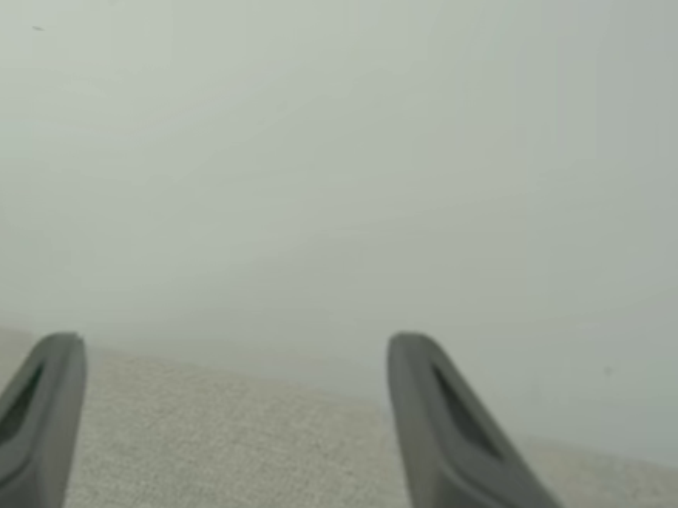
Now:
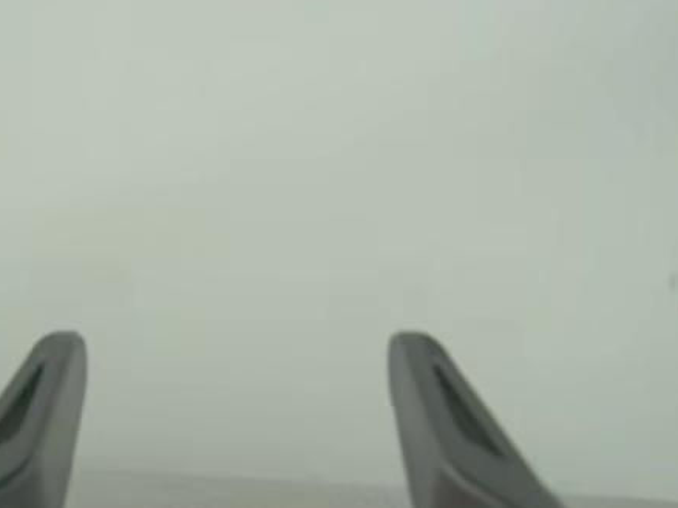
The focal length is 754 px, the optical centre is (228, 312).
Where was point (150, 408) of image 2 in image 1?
[495, 336]
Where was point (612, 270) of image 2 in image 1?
out of view
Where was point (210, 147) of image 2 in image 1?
out of view
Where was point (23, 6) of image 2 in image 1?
out of view
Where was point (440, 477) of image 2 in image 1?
on the gripper
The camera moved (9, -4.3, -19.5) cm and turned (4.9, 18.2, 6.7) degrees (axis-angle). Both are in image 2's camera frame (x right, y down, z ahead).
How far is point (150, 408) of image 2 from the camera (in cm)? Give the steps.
Same point in image 1: (495, 336)
Lens distortion: small
Without the rotation = (495, 336) rotated by (-4.9, -18.2, -6.7) degrees = (251, 382)
Disparity in x = 251 - 150 = 101 px
Pixels from centre = 251 - 228 = 23 px
Depth = (focal length * move right - pixels from centre * move ahead) / disparity = (754 * 9 - 23 * (-19.5)) / 101 = (6786 - (-448.5)) / 101 = 7234.5 / 101 = 71.6 cm
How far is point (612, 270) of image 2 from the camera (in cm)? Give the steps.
Same point in image 1: out of view, so can't triangulate
Depth: about 63.7 cm
